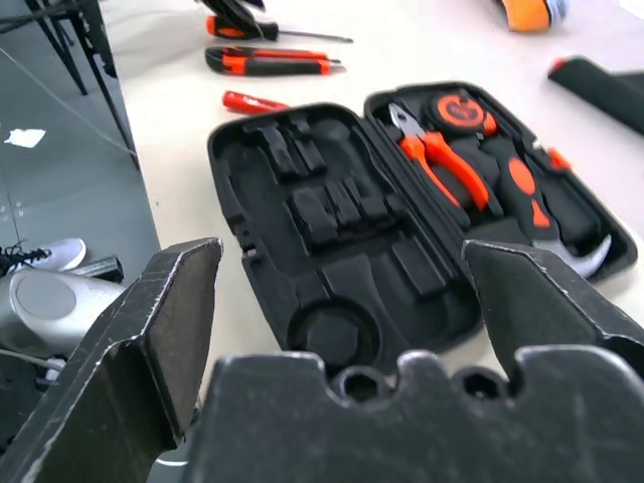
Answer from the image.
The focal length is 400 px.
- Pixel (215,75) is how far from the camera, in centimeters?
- 42.2 cm
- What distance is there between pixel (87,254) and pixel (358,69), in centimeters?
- 96.3 cm
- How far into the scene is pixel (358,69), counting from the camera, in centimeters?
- 44.9 cm
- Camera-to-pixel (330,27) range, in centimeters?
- 50.1 cm
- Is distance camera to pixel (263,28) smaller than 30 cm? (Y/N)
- N
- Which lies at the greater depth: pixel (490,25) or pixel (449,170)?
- pixel (490,25)
